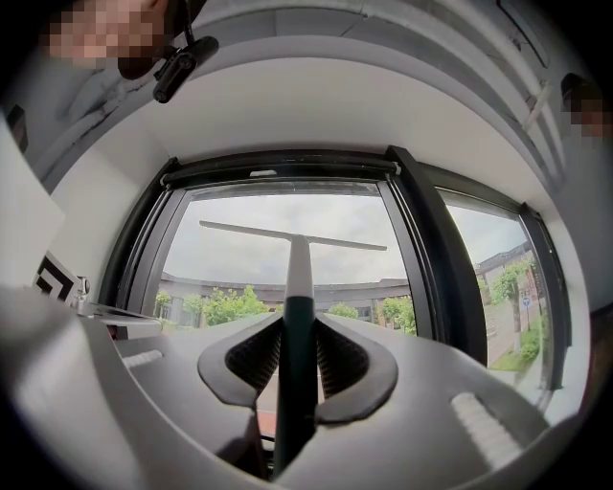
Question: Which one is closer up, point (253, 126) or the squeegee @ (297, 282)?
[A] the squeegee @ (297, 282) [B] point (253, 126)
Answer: A

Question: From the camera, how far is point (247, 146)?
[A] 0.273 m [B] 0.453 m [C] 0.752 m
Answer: B

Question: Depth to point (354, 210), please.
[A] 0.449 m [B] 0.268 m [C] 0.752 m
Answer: A

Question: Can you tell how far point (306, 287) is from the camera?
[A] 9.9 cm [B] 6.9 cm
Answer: A

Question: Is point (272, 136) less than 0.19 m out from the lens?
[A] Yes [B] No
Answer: B

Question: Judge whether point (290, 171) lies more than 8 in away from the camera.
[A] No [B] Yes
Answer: B

